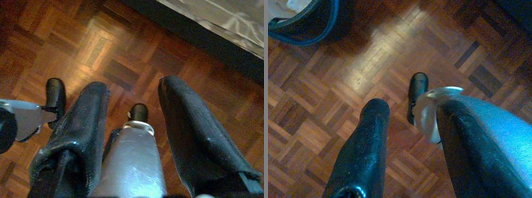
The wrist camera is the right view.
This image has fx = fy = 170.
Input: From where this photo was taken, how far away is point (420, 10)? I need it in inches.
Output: Around 24.0 inches
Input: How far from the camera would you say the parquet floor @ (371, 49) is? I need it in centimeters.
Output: Around 62.7 centimeters
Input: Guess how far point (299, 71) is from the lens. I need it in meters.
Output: Around 0.640 meters
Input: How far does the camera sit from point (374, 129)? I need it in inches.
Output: Around 2.6 inches
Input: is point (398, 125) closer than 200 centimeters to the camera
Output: Yes
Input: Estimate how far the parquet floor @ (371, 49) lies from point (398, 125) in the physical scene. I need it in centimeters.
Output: Around 30.8 centimeters
